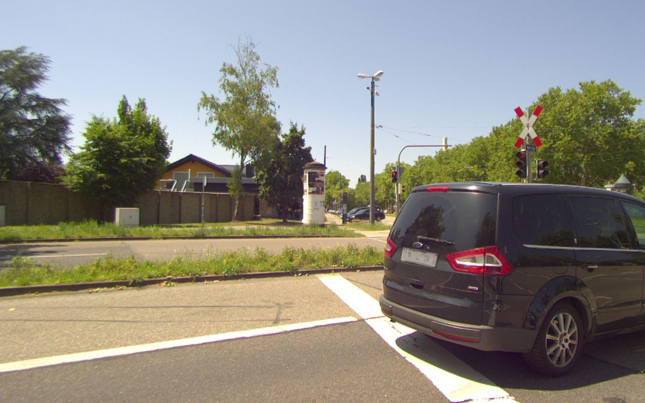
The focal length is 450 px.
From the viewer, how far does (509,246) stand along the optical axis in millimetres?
3687

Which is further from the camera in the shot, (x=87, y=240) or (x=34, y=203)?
(x=34, y=203)

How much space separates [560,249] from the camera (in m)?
3.98

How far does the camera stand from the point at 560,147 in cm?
4889

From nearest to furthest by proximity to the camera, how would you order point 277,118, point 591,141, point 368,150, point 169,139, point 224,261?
point 224,261, point 169,139, point 368,150, point 277,118, point 591,141

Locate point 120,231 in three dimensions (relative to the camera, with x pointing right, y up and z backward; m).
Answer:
(-6.97, -0.98, -15.74)

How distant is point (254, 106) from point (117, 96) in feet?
34.2

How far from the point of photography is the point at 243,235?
1718 centimetres

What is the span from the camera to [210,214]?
36.9m

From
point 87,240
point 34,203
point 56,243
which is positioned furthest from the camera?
point 34,203

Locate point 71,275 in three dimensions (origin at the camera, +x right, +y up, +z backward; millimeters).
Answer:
(-4076, -1158, -7457)

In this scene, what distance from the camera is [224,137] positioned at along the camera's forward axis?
3450cm

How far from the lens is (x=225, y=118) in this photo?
33725 mm

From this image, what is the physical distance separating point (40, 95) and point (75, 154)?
91.4 feet

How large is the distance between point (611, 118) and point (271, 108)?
42.7m

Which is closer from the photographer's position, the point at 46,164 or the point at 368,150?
the point at 368,150

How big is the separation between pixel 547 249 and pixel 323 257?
6.36 meters

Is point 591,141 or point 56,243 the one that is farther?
point 591,141

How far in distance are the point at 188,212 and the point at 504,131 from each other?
4981 centimetres

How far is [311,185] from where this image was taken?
2955cm

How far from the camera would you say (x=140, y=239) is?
14.8 m

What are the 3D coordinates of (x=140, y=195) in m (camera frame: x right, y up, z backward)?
(-12.31, 0.41, -30.87)

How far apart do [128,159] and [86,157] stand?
2.31 metres
